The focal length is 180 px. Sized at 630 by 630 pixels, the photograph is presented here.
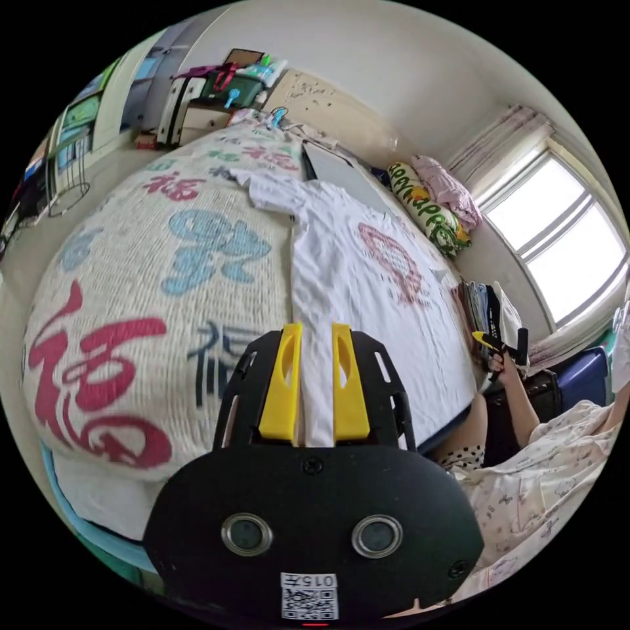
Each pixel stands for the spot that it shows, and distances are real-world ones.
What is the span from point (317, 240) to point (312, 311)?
197 mm

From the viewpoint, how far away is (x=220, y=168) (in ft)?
1.27

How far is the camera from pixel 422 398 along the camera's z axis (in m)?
0.34

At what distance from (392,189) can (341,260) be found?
2.19 metres

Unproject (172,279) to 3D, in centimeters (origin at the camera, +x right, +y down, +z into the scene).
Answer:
(-19.8, -5.9, 20.4)

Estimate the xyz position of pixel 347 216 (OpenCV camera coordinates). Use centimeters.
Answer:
(10.3, -35.1, 55.2)

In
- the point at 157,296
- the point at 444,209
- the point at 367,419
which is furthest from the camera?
the point at 444,209

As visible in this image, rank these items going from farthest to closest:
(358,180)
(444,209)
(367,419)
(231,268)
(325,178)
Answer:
1. (444,209)
2. (358,180)
3. (325,178)
4. (231,268)
5. (367,419)

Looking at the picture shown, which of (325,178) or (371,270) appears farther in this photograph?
(325,178)

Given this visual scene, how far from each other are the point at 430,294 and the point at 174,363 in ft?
2.46

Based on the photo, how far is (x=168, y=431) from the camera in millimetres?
135

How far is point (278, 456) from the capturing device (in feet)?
0.16

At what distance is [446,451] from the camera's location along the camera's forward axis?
0.49 metres

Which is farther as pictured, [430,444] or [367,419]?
[430,444]

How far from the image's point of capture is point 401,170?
1621 millimetres

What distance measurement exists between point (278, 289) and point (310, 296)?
0.05 m

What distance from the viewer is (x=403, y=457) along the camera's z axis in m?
0.05

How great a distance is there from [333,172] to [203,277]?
98.3cm

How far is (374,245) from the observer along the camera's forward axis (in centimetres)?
53.5

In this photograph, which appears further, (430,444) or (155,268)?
(430,444)

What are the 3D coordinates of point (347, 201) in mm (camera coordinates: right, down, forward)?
(123, -477, 634)

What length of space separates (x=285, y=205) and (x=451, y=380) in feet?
2.17

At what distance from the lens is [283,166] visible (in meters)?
0.59
